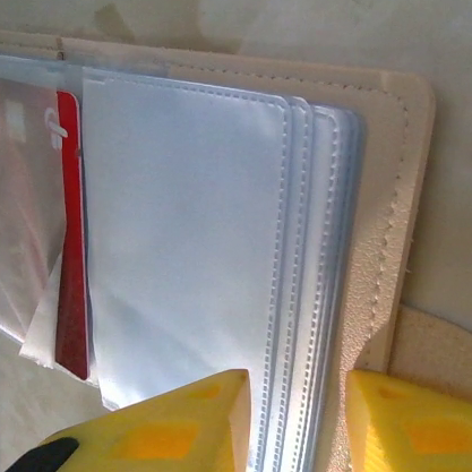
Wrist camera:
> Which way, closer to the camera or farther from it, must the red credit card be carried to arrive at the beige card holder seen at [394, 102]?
closer
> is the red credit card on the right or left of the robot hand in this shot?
left
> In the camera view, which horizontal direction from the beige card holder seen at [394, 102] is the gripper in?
left
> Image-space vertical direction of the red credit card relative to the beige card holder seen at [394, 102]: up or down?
down
